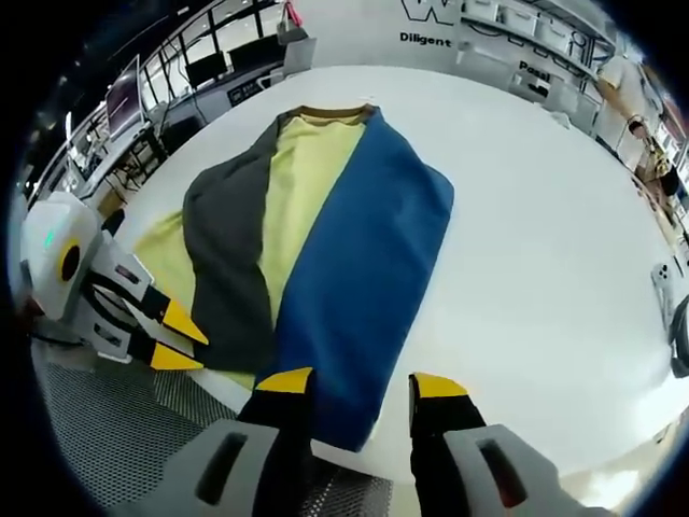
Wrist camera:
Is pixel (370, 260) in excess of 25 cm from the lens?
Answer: Nope
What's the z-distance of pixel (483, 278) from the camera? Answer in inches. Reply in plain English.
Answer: Looking through the camera, pixel (483, 278) is about 6.9 in away.
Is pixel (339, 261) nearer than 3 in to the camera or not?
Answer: Nope
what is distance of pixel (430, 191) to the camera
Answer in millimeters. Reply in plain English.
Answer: Measured from the camera, pixel (430, 191) is 209 mm away.
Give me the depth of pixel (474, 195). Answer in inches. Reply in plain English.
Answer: Seen from the camera, pixel (474, 195) lies at a depth of 8.9 in.
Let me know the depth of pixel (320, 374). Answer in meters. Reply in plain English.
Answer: Looking through the camera, pixel (320, 374) is about 0.140 m away.
